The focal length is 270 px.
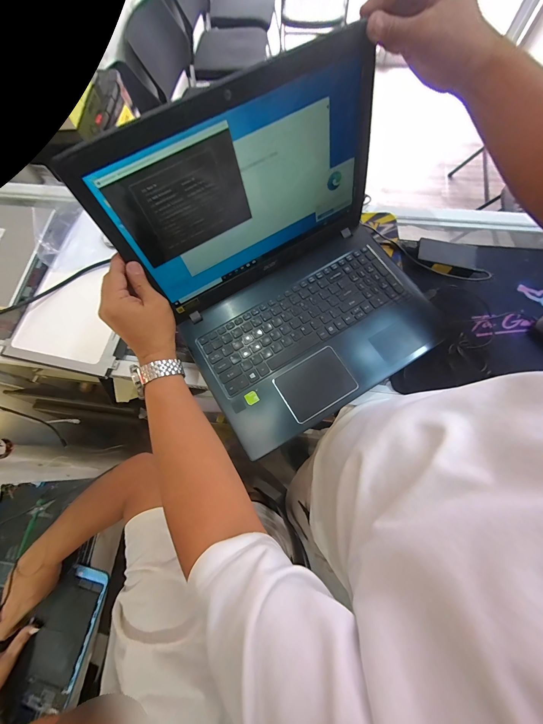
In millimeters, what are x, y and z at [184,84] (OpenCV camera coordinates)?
(-531, -1689, 1671)

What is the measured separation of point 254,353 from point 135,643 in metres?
0.431

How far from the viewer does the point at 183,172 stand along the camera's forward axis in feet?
1.067

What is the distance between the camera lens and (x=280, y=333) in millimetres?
448

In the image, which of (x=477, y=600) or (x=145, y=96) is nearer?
(x=477, y=600)

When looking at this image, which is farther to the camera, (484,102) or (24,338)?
(24,338)

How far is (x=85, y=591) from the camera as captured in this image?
58.7cm

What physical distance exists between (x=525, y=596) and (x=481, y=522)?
1.96 inches

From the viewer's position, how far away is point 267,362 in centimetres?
43.5

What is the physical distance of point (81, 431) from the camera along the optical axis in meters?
1.043

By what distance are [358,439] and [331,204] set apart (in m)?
0.377

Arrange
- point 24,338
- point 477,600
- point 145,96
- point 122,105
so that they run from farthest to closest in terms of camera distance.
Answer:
point 145,96 > point 122,105 > point 24,338 > point 477,600

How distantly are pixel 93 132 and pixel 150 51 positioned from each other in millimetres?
1110

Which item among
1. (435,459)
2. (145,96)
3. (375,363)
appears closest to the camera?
(435,459)

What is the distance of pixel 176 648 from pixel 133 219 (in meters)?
0.557

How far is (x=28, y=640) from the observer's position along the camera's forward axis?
0.546m

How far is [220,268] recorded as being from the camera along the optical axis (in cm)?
43.9

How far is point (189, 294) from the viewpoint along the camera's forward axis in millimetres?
438

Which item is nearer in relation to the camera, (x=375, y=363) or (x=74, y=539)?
(x=375, y=363)

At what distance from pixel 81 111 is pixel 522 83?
101.1 cm

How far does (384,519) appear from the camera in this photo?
0.246m

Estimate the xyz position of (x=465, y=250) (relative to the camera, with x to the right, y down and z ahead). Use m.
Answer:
(0.343, -0.197, 0.484)

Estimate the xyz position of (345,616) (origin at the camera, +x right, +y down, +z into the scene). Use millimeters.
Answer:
(53, 181, 195)
